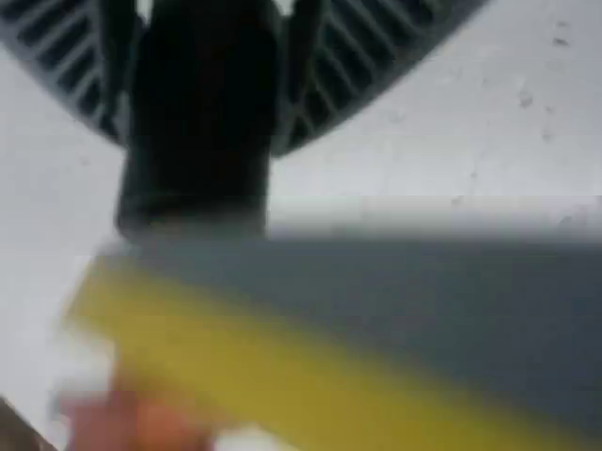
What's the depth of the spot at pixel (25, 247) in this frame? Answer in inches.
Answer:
About 11.0 inches.
